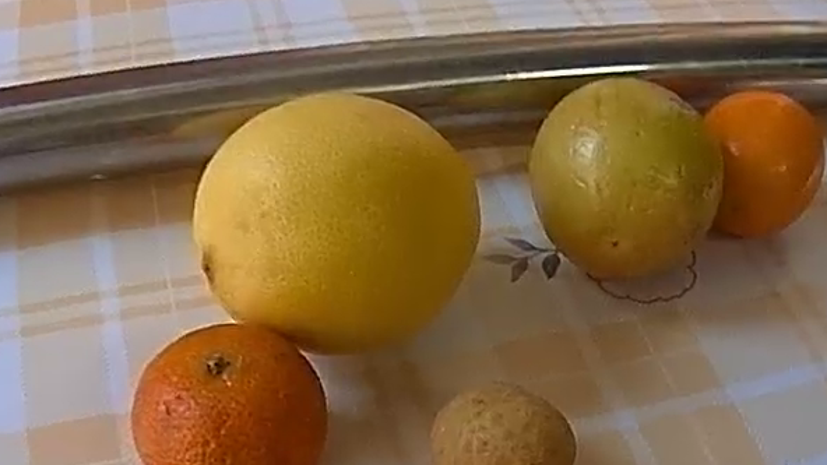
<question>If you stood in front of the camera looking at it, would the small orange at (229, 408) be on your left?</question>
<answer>No.</answer>
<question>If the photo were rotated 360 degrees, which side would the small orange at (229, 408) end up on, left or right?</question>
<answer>Left.</answer>
